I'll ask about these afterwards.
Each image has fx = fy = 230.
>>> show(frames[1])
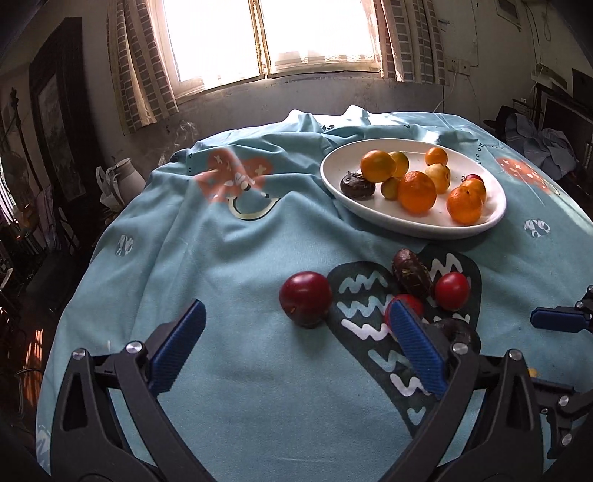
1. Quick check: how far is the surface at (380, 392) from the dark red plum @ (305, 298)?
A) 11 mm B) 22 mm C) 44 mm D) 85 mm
D) 85 mm
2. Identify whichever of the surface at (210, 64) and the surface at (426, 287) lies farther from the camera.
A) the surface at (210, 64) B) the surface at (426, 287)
A) the surface at (210, 64)
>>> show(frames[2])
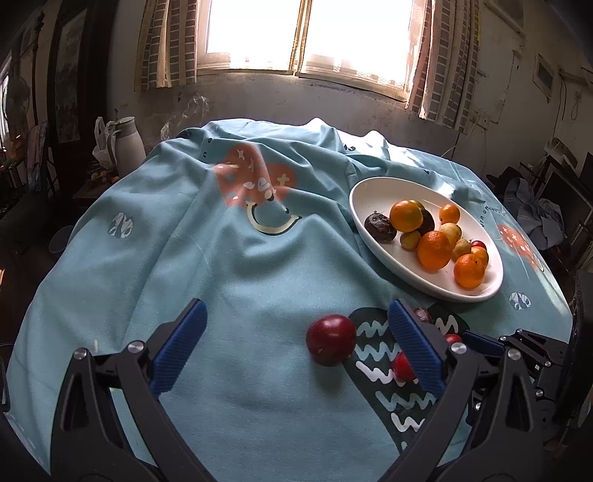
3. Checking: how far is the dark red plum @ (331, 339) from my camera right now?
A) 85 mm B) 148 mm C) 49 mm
B) 148 mm
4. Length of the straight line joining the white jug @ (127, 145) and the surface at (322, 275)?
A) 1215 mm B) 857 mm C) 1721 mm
B) 857 mm
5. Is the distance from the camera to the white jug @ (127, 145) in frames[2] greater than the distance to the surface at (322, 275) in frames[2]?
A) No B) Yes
B) Yes
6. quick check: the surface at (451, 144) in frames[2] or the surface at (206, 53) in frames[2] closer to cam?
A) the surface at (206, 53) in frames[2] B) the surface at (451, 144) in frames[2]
A) the surface at (206, 53) in frames[2]
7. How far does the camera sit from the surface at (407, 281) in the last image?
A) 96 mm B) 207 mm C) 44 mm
B) 207 mm
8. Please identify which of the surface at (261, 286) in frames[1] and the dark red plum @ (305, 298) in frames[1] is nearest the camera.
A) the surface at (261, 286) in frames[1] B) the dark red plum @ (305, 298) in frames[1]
B) the dark red plum @ (305, 298) in frames[1]
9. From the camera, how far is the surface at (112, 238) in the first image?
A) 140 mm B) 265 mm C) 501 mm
B) 265 mm
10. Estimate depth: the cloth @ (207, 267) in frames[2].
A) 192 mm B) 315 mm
A) 192 mm
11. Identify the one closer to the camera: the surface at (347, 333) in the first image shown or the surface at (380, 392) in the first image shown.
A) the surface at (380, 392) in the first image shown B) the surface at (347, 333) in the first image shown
A) the surface at (380, 392) in the first image shown
